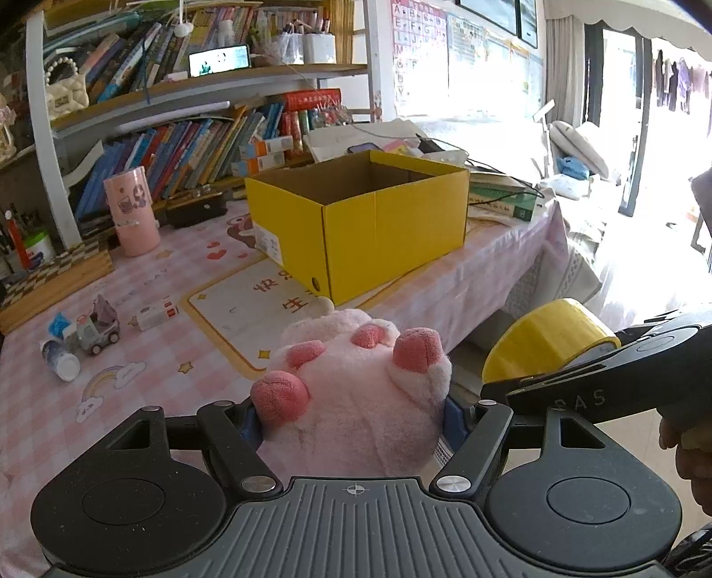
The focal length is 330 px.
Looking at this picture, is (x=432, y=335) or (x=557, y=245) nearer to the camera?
(x=432, y=335)

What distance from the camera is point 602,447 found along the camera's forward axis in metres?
0.063

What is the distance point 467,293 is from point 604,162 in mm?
3019

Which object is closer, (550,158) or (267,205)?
(267,205)

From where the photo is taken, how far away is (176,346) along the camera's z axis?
1.056ft

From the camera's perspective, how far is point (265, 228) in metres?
0.436

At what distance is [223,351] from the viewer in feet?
1.027

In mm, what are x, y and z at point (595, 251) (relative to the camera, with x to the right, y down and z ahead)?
(1078, -247, 1217)

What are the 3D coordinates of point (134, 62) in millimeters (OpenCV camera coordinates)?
(-508, -553, 468)

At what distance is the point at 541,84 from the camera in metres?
2.422

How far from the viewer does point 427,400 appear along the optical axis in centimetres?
11.1

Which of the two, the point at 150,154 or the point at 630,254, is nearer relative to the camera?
the point at 150,154

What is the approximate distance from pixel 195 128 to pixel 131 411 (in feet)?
2.358

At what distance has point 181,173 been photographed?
27.79 inches

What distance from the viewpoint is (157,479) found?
0.178 ft

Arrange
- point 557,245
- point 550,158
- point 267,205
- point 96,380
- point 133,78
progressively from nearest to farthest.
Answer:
1. point 96,380
2. point 267,205
3. point 133,78
4. point 557,245
5. point 550,158

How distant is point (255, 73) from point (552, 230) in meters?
0.860

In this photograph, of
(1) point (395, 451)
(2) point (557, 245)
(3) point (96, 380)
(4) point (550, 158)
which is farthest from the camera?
(4) point (550, 158)

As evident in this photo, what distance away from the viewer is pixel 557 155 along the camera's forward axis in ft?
7.733

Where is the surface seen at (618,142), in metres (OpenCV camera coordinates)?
(2.953, -1.857, 2.549)

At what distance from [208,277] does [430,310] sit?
0.306 metres

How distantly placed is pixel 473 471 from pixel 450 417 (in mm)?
45

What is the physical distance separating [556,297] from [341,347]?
0.910 metres
